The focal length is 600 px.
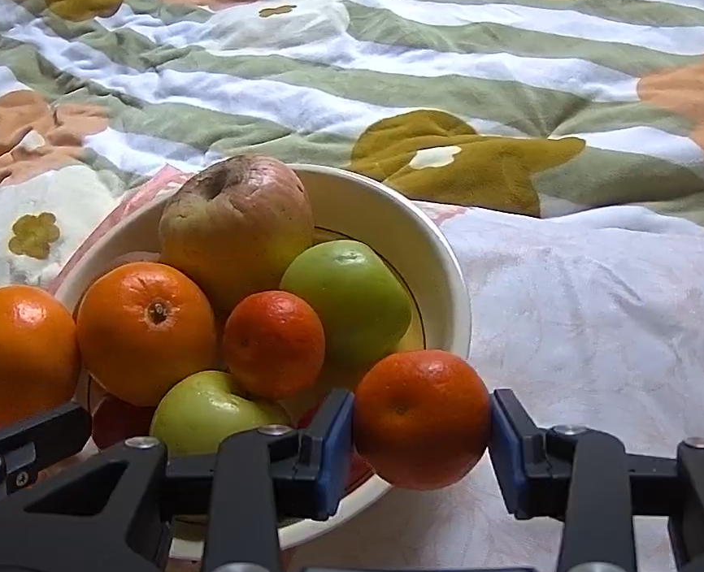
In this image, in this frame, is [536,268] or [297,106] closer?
[536,268]

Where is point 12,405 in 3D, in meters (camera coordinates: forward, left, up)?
(0.202, 0.130, -0.046)

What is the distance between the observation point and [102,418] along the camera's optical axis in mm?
235

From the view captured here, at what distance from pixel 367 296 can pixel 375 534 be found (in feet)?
0.300

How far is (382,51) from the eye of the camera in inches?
31.21

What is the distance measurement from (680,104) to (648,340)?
516mm

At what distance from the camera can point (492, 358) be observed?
0.839ft

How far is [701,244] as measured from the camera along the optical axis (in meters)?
0.300

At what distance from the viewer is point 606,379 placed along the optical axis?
23.8cm

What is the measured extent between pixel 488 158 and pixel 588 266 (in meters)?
0.335

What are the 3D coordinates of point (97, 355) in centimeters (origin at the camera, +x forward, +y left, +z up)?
(21.8, 9.9, -2.7)

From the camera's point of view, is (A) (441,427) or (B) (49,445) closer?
(A) (441,427)

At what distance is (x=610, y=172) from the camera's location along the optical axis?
21.82 inches

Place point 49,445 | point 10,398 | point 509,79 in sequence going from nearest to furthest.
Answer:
point 49,445 < point 10,398 < point 509,79

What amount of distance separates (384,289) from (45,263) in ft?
1.724

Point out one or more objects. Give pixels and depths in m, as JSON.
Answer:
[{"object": "small round orange-red tangerine", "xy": [422, 419], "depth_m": 0.125}, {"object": "green-striped flowered quilt", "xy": [410, 21], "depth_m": 0.817}]

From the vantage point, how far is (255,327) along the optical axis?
20.9cm

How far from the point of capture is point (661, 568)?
0.566ft
